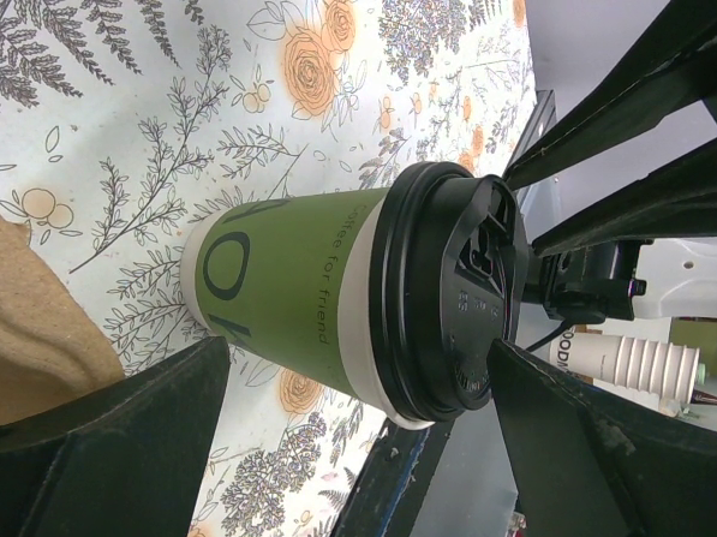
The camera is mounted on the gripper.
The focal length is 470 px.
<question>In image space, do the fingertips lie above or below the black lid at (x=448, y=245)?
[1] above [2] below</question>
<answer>2</answer>
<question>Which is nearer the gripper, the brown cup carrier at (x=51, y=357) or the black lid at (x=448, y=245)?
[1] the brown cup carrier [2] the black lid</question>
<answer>2</answer>
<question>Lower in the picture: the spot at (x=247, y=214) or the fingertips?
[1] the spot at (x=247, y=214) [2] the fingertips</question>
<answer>2</answer>
